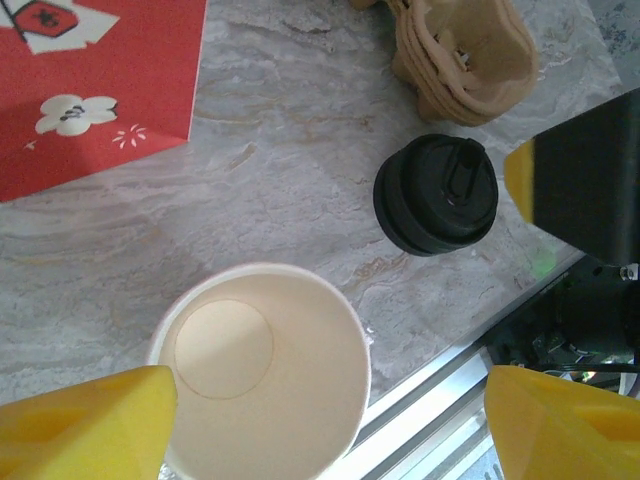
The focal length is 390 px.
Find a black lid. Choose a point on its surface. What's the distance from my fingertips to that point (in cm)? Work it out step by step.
Where the fingertips would meet: at (330, 388), depth ~ 9.3 cm
Black lid: at (436, 187), depth ~ 27.6 cm
Ahead = object depth - fingertip depth = 27.6 - 9.3 = 18.3 cm
Right of the fingertips ~ 7.7 cm
Down from the fingertips ~ -7.2 cm
Distance = sqrt(ahead**2 + right**2 + down**2) = sqrt(18.3**2 + 7.7**2 + (-7.2)**2) = 21.1 cm
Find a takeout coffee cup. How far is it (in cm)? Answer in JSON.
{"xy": [263, 345], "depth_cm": 25.7}
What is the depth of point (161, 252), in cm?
24.1
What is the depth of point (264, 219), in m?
0.27
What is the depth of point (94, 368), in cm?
21.9
